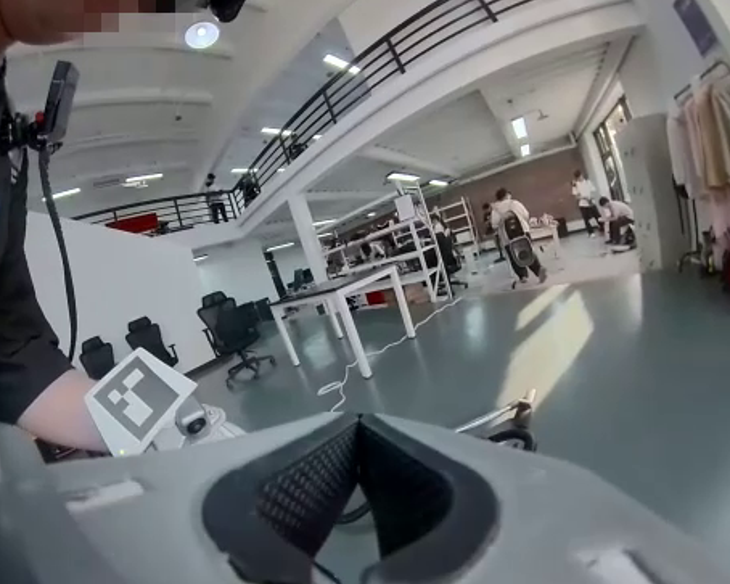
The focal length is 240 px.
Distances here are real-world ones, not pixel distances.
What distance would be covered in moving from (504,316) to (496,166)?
17.473ft

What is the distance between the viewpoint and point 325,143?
10.024 feet

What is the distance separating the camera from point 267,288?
653.0 cm

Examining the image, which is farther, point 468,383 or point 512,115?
point 512,115

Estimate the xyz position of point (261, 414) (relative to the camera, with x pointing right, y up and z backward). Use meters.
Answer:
(-0.798, -0.946, -1.667)

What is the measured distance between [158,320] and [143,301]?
0.351 metres

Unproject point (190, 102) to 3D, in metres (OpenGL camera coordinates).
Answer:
(-4.088, 4.469, -4.047)

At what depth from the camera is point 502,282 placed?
12.019 ft

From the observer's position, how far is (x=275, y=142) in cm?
403.6

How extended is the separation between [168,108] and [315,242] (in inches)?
200.98

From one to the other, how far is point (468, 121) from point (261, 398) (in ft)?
16.018

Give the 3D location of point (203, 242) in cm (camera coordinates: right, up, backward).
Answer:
(-349.3, 108.0, -460.1)

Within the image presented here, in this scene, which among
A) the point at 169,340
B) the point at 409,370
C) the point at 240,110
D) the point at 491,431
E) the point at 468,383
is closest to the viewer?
the point at 491,431

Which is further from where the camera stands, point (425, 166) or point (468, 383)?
point (425, 166)

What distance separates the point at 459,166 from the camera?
5.580 m

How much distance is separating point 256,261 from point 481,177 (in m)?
6.498

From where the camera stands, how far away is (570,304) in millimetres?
1651

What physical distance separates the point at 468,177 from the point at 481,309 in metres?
5.041

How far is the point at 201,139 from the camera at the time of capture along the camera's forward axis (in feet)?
17.093

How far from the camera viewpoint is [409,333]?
2.235m

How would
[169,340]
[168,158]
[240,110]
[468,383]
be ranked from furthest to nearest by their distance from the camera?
1. [168,158]
2. [240,110]
3. [169,340]
4. [468,383]

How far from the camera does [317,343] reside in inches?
118.83

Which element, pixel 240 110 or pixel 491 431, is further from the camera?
pixel 240 110
